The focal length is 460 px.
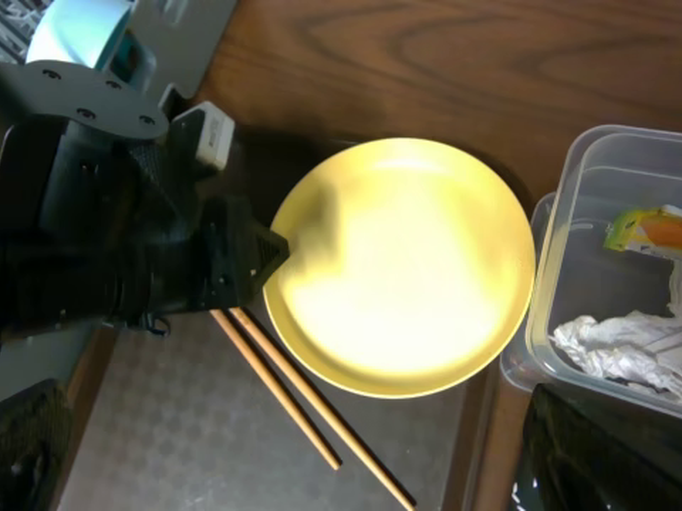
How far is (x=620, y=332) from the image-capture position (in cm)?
29.2

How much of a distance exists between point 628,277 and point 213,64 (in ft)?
1.240

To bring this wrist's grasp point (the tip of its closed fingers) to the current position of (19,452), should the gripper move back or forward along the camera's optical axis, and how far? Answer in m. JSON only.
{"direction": "back", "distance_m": 0.018}

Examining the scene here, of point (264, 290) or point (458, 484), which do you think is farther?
point (264, 290)

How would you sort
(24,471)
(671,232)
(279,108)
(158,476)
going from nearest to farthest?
1. (24,471)
2. (671,232)
3. (158,476)
4. (279,108)

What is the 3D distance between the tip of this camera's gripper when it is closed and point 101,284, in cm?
14.5

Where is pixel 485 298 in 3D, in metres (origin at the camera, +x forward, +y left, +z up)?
(0.328, -0.097, -0.030)

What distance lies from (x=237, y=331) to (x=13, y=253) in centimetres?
20.6

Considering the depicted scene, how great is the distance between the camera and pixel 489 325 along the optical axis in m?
0.322

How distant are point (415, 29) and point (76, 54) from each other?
273 millimetres

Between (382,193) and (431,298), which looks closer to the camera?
(431,298)

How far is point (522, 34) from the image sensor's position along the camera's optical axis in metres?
0.385

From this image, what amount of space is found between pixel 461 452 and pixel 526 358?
0.240 feet

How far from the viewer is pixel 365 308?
13.41 inches

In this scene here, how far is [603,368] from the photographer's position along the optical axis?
11.37 inches

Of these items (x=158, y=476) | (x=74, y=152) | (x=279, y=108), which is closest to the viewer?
(x=74, y=152)

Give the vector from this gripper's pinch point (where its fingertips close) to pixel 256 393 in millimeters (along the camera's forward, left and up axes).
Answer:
(240, 52, -67)

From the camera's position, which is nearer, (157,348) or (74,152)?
(74,152)

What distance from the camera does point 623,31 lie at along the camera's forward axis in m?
0.373

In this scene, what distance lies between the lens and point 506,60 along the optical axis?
0.381 metres

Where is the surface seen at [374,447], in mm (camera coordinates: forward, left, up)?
(314, -22, -129)

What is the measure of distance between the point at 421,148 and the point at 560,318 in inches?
5.94

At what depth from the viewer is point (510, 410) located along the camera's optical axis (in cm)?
30.8

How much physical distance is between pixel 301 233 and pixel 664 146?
0.746 ft

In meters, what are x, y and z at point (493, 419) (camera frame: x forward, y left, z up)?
(0.308, -0.097, -0.106)

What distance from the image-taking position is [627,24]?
0.374m

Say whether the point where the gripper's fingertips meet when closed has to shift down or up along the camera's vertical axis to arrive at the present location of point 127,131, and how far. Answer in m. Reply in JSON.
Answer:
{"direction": "up", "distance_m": 0.080}
